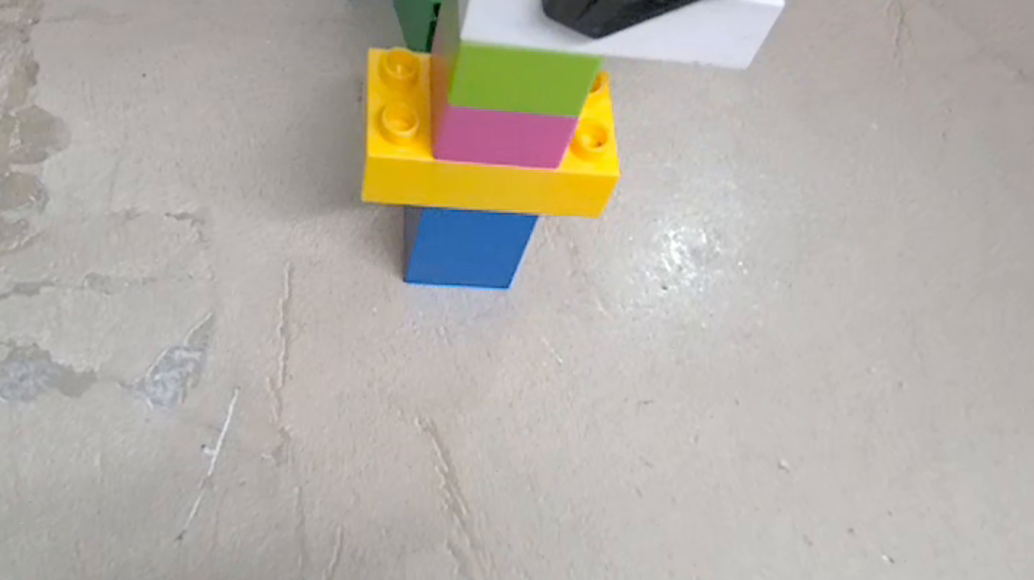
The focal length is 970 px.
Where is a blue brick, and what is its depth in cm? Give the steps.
Position in the image: (465, 246)
Edge pixels: (413, 245), (523, 252)
Size in pixels = √((523 - 413)² + (252 - 245)²) = 110 px
Actual size ≈ 3.1 cm
Depth = focal length · actual size / size in pixels = 970 · 3.1 / 110 = 27.3 cm
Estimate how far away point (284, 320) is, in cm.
26.7
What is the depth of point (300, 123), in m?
0.297
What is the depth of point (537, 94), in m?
0.218
